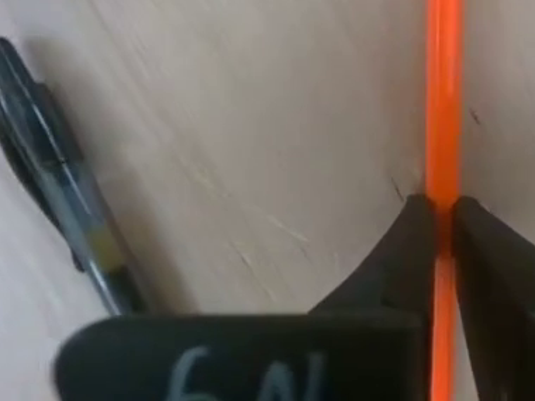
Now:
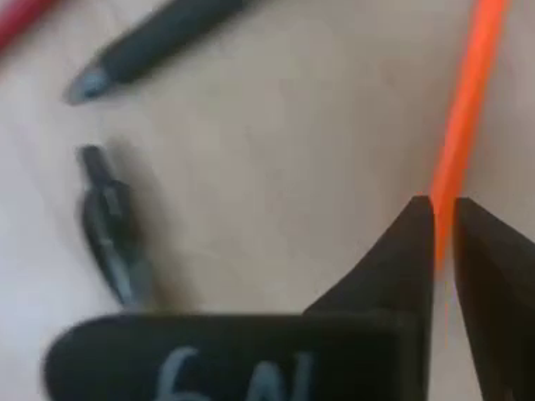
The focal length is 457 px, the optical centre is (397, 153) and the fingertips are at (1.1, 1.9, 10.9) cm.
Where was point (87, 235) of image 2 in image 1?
[9, 151]
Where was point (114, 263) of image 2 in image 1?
[47, 182]
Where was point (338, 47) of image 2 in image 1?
out of view
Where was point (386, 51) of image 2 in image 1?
out of view
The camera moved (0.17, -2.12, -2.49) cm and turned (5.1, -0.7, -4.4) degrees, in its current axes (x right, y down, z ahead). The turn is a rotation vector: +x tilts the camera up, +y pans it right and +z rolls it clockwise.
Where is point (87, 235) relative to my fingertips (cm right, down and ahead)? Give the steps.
Same point in image 1: (9, 151)
Lens distortion: small
With the camera's turn undone = (9, 151) rotated by (-5.1, 0.7, 4.4) degrees = (18, 162)
Shift in y = 162 − 235 = -73 px
Pixels from centre = 162 − 153 = 9 px
Depth = (focal length × move down − pixels from centre × move ahead) / shift = (457 × (-2.12) − 9 × (-2.49)) / (-73) = (-968.84 − (-22.41)) / (-73) = -946.43 / (-73) = 13.0 cm
Right of the camera = (x − centre x) × depth / focal length = (87 − 397) × 13.0 / 457 = -8.8 cm
Down from the camera = (y − centre y) × depth / focal length = (235 − 153) × 13.0 / 457 = 2.3 cm
From the fingertips = (right, down, depth) − fingertips = (-8.8, 2.3, 13.0) − (1.1, 1.9, 10.9) = (-9.9, 0.4, 2.1) cm
Between the fingers? no
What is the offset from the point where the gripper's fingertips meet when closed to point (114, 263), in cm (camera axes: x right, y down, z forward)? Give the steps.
Same point in image 1: (47, 182)
Lens distortion: small
With the camera's turn undone = (47, 182) rotated by (-5.1, 0.7, 4.4) degrees = (51, 196)
Shift in y = 196 − 263 = -67 px
Pixels from centre = 196 − 153 = 43 px
Depth = (focal length × move down − pixels from centre × move ahead) / shift = (457 × (-2.12) − 43 × (-2.49)) / (-67) = (-968.84 − (-107.07)) / (-67) = -861.77 / (-67) = 12.9 cm
Right of the camera = (x − centre x) × depth / focal length = (114 − 397) × 12.9 / 457 = -8.0 cm
Down from the camera = (y − centre y) × depth / focal length = (263 − 153) × 12.9 / 457 = 3.1 cm
From the fingertips = (right, down, depth) − fingertips = (-8.0, 3.1, 12.9) − (1.1, 1.9, 10.9) = (-9.1, 1.2, 2.0) cm
Between the fingers? no
